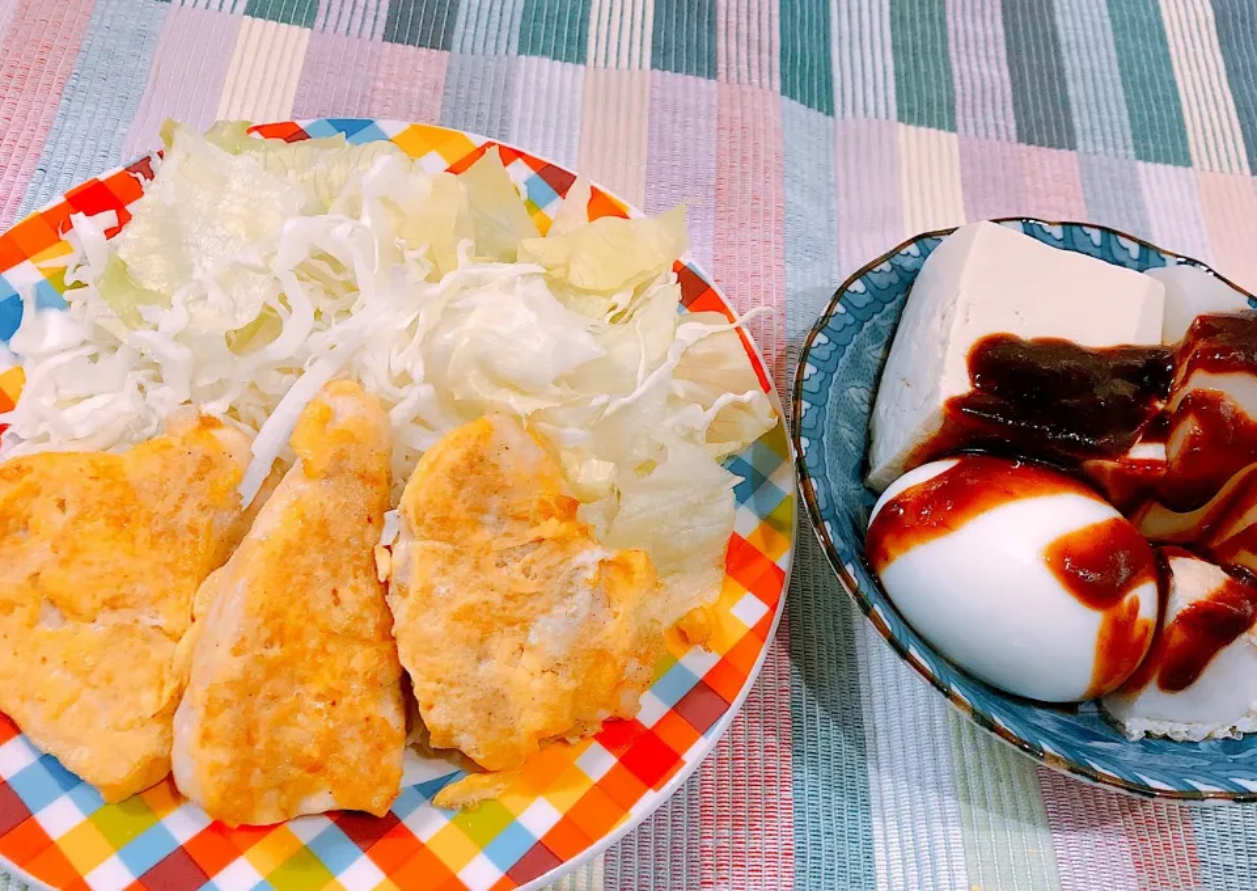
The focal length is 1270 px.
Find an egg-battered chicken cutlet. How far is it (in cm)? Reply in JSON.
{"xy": [300, 637], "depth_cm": 22.6}
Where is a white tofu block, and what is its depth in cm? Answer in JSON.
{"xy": [986, 307], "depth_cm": 27.2}
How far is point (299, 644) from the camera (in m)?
0.226
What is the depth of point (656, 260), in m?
0.286
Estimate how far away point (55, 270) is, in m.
0.273
